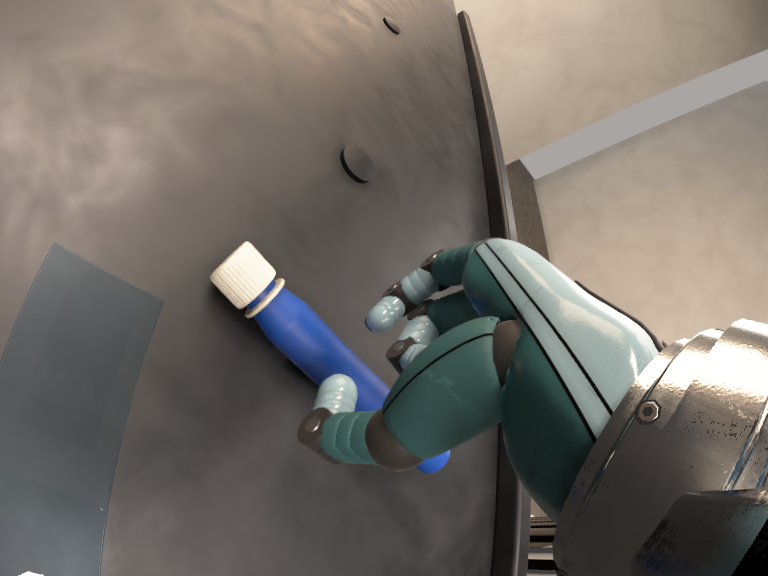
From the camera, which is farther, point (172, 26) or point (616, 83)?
point (616, 83)

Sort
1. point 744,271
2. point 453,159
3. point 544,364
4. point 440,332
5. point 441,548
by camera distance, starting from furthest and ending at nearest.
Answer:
point 744,271, point 453,159, point 441,548, point 440,332, point 544,364

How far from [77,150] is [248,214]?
87mm

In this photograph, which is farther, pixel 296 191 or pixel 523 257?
pixel 296 191

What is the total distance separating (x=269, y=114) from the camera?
19.7 cm

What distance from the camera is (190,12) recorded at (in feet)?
0.554

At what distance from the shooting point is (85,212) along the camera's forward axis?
11.0 cm

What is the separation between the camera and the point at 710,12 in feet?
5.283

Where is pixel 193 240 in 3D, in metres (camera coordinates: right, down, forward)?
(-0.080, -0.020, 0.144)

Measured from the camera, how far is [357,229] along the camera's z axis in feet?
0.737

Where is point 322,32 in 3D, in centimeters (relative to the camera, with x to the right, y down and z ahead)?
(-5.3, -21.8, 26.9)

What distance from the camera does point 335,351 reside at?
0.156 meters

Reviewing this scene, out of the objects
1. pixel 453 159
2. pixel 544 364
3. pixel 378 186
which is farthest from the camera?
pixel 453 159

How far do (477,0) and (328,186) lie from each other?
9.554 feet

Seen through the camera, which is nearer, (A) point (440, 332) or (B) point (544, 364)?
(B) point (544, 364)

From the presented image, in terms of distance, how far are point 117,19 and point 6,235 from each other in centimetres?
13.5

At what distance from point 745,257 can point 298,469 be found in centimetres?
367.3

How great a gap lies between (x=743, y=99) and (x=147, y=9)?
502.9cm

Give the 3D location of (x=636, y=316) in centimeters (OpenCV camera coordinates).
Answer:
(218.7, 24.7, 275.7)

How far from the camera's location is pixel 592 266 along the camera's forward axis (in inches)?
129.15

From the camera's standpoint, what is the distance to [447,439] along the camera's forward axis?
82mm

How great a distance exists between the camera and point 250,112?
187mm

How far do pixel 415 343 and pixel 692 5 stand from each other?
362.3 cm
